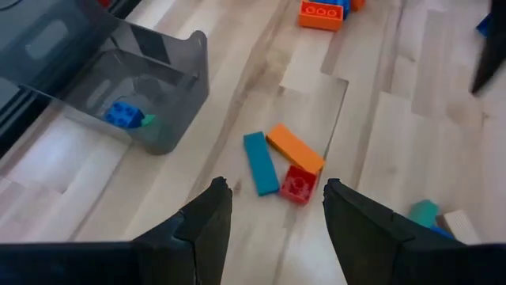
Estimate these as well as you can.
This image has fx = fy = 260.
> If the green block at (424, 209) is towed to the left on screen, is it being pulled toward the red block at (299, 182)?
yes
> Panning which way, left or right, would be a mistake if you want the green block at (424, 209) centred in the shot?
left
